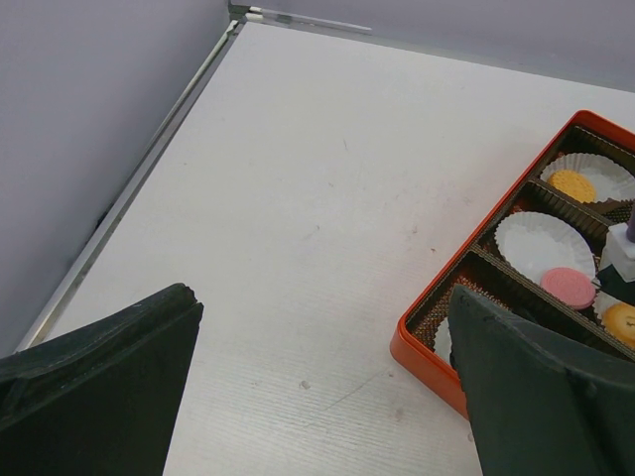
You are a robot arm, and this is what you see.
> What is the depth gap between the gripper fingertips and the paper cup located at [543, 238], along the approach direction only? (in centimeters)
18.5 cm.
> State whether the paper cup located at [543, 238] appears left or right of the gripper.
Right.
